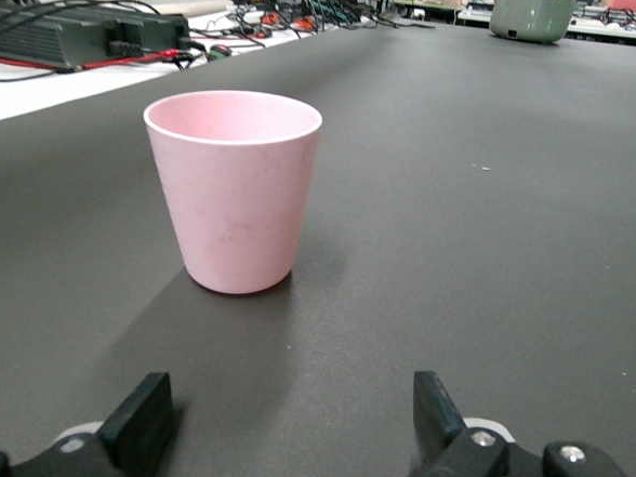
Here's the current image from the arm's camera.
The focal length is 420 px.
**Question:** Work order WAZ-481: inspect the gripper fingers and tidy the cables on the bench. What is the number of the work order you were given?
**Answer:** The work order number is WAZ-481.

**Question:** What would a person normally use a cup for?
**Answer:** Holding drinks

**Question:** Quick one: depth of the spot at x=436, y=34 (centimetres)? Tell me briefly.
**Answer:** 133.5 centimetres, roughly.

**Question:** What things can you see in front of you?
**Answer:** I can see a cup, my two gripper fingers, a dark tabletop, a green rounded object, and some black boxes with cables.

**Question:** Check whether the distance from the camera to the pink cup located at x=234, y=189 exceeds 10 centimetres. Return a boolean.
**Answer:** True

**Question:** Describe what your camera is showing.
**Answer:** A pink cup stands on a dark grey surface in front of my open black gripper, with electronics and tangled cables in the background.

